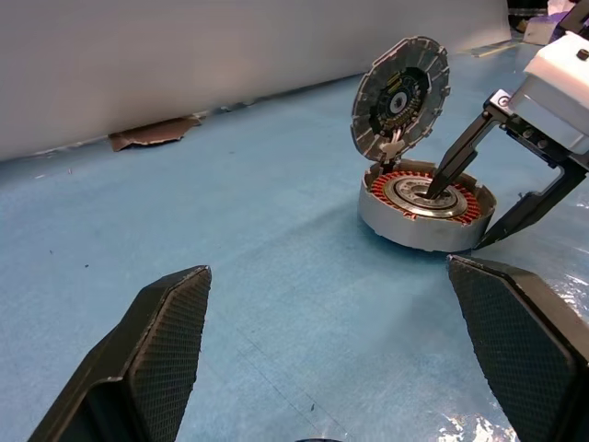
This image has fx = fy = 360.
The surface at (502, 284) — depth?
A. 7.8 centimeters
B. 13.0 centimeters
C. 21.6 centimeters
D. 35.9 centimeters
A
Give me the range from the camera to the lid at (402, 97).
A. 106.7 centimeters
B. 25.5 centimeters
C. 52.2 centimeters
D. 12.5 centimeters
B
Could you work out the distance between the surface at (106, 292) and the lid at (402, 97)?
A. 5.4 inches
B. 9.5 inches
B
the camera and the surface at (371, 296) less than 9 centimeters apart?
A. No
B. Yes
A
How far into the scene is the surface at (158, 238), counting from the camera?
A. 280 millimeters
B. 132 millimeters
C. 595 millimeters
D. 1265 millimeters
A
